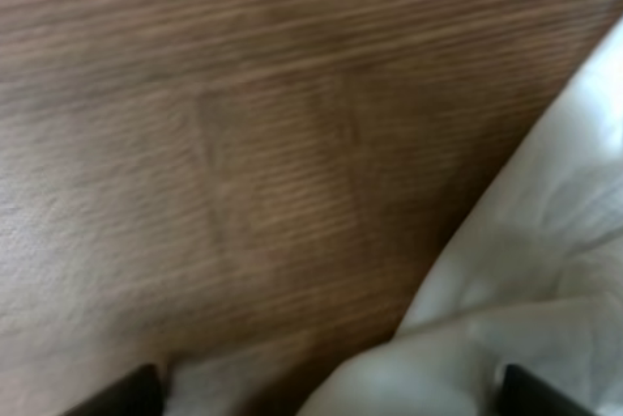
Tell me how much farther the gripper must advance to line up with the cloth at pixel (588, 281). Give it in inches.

1.4 inches forward.

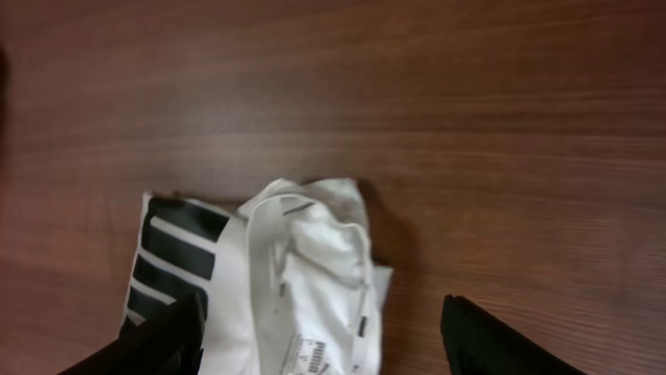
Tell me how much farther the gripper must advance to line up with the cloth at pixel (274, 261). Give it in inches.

5.0 inches forward.

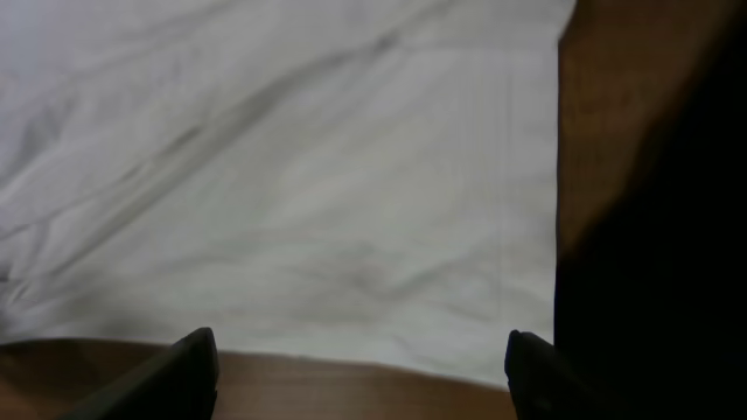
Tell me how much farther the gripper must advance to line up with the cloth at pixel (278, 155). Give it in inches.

5.4 inches forward.

